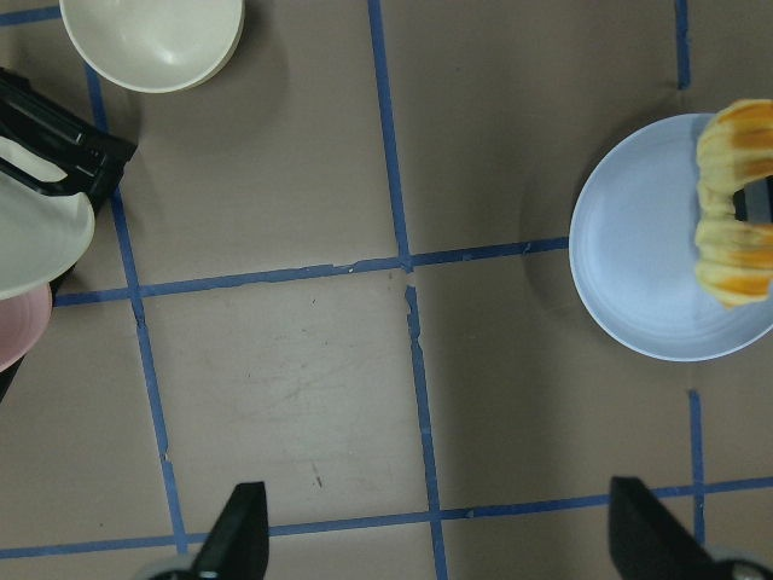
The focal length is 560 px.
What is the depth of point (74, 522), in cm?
52.9
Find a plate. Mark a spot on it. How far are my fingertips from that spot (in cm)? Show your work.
Where the fingertips would meet: at (433, 493), depth ≈ 16.0 cm
Plate: at (637, 212), depth ≈ 46.9 cm
Forward = object depth - fingertip depth = 46.9 - 16.0 = 30.9 cm
Right of the fingertips ≈ 19.5 cm
Down from the fingertips ≈ -12.5 cm
Total distance = √(forward² + right² + down²) = √(30.9² + 19.5² + (-12.5)²) = 38.6 cm
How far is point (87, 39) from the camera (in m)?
0.420
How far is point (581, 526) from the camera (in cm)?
51.7
